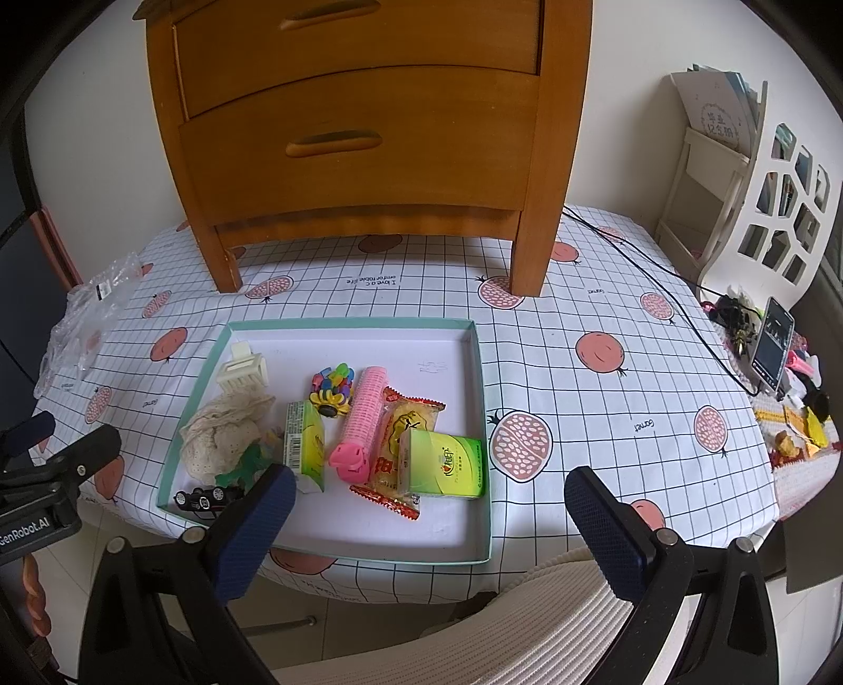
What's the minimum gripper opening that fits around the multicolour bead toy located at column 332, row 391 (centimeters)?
Around 3.7cm.

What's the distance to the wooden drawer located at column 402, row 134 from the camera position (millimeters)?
Around 243mm.

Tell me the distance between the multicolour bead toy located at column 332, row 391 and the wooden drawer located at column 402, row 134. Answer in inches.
Around 9.7in.

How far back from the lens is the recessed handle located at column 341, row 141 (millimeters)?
Around 250mm.

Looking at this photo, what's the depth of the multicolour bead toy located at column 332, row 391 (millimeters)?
Around 273mm.

